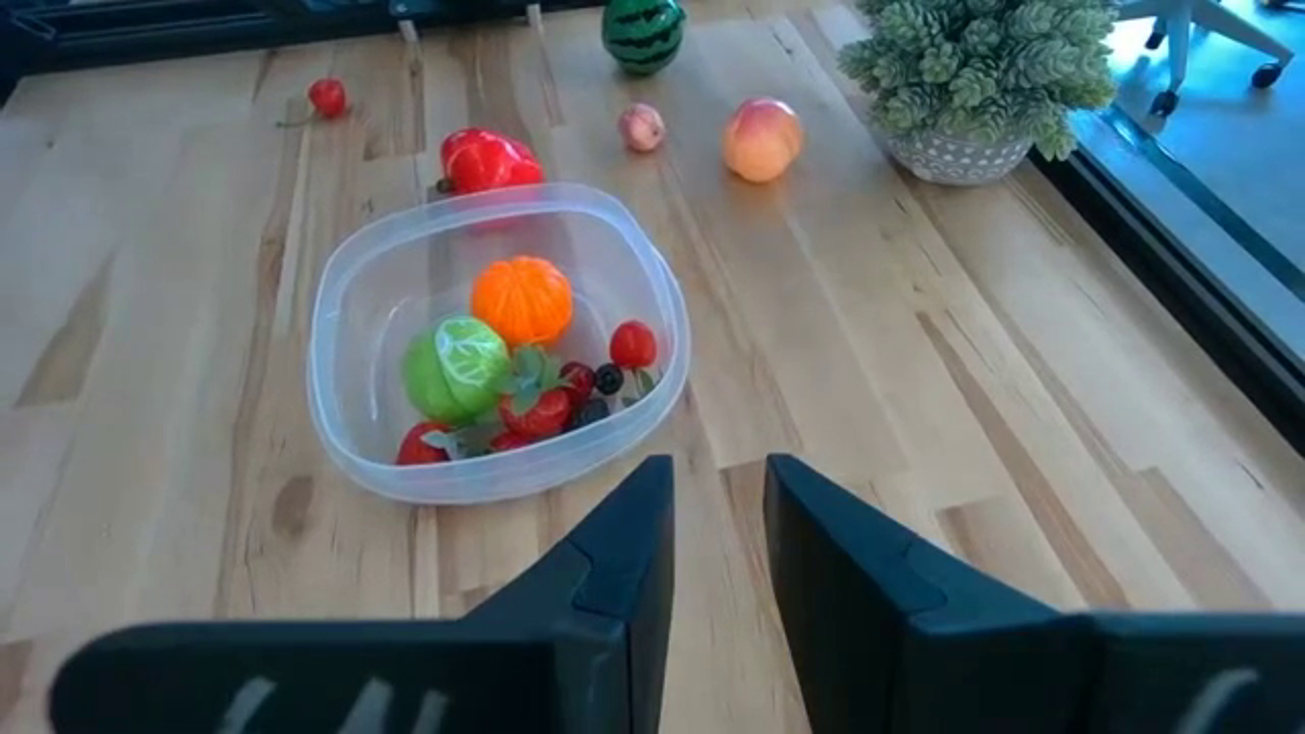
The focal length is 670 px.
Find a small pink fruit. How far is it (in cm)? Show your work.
Location: (643, 127)
Opposite edges: (635, 105), (650, 152)
Size in the image = √((650 - 635)² + (152 - 105)²) = 49 px
Physical size ≈ 3.3 cm
Depth = focal length · physical size / size in the image = 670 · 3.3 / 49 = 45.1 cm
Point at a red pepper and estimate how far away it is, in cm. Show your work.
Location: (486, 160)
Opposite edges: (441, 164), (530, 151)
Size in the image = √((530 - 441)² + (164 - 151)²) = 90 px
Physical size ≈ 5.3 cm
Depth = focal length · physical size / size in the image = 670 · 5.3 / 90 = 39.5 cm
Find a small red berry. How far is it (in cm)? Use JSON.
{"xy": [329, 94], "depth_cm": 48.7}
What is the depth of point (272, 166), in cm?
46.1
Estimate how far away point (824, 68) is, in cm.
54.0
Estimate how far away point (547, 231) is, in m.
0.389
